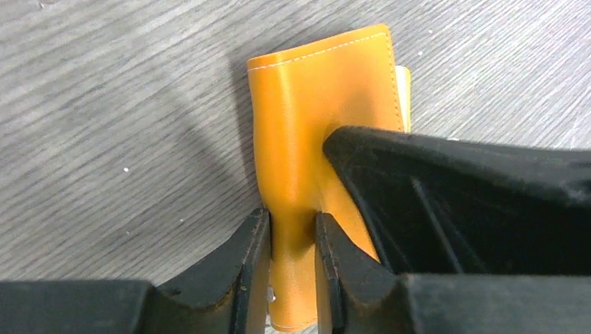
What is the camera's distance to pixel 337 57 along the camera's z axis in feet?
0.45

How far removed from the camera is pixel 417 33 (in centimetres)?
17.9

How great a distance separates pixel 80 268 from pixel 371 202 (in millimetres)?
95

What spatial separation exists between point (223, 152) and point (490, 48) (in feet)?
0.52

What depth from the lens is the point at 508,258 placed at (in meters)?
0.09

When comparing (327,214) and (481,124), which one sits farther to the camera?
(481,124)

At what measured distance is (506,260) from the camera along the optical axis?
0.09 m

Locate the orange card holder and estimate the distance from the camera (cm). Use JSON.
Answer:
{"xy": [320, 89], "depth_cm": 13.7}

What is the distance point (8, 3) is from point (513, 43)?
230 millimetres

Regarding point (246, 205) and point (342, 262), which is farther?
point (246, 205)

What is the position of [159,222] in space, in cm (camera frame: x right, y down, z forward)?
(-4.6, 1.9, 13.3)

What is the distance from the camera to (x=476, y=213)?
9.8cm

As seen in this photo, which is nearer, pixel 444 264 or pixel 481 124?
pixel 444 264

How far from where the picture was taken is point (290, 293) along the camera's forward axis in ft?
0.49

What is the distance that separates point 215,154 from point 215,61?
3.2cm

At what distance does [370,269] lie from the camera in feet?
0.29

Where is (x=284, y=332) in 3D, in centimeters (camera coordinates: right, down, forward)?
(-0.5, 6.7, 15.7)

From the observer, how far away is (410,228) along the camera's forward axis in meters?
0.12
